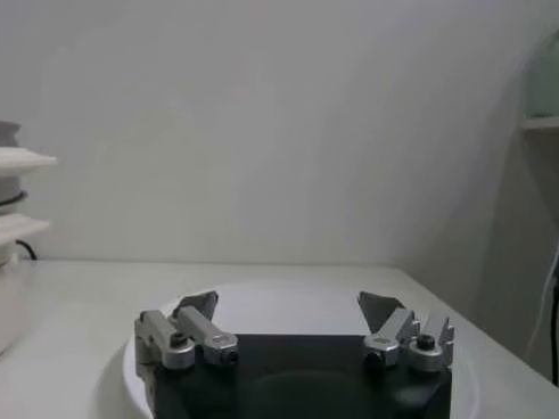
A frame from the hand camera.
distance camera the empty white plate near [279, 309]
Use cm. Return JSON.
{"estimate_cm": 47.9}

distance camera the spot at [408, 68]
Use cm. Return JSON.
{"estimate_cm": 64.6}

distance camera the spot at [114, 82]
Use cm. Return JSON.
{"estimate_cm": 60.0}

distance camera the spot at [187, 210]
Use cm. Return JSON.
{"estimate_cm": 64.8}

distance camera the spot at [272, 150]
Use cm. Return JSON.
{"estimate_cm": 64.5}

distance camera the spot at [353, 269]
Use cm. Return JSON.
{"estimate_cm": 68.9}

